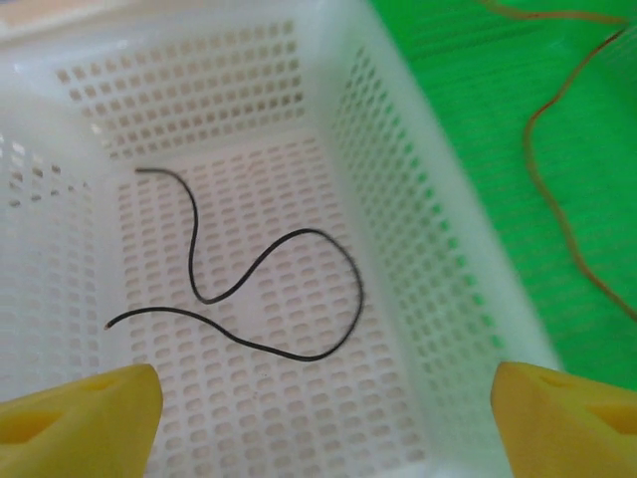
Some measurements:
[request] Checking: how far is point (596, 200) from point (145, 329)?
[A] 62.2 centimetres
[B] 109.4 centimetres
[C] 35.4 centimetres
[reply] C
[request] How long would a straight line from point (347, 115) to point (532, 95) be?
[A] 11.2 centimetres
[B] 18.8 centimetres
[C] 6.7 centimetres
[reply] B
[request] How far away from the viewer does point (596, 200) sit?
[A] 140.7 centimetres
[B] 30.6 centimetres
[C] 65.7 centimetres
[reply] B
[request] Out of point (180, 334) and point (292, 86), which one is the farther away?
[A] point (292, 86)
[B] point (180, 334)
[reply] A
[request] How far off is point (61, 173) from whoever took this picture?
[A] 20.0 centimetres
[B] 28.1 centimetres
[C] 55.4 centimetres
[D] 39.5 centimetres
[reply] B
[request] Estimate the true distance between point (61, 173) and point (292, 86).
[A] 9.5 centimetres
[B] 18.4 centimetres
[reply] B
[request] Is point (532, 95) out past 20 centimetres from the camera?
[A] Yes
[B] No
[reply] A
